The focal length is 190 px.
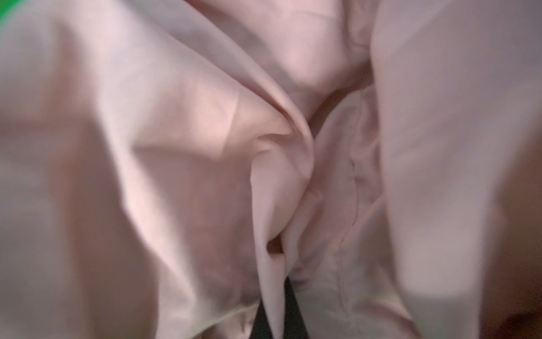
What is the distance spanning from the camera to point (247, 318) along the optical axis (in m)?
0.103

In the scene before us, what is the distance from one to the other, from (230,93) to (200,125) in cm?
1.6

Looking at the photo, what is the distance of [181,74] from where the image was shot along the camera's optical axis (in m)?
0.067

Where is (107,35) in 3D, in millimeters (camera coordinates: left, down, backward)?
(59, -46, -67)

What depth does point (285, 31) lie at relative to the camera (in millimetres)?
77

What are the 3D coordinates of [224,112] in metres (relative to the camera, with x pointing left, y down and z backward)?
(0.019, -0.023, -0.073)

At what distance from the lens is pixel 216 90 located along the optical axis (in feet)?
0.232

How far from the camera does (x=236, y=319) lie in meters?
0.103

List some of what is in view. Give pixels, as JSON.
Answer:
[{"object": "dusty-pink shorts", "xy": [190, 147]}]

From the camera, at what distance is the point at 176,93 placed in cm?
6.8

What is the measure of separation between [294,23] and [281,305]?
0.341ft

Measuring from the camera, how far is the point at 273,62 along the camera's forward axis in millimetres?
79

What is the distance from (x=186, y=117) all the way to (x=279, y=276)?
2.93 inches

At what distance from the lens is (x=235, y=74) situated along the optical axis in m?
0.075
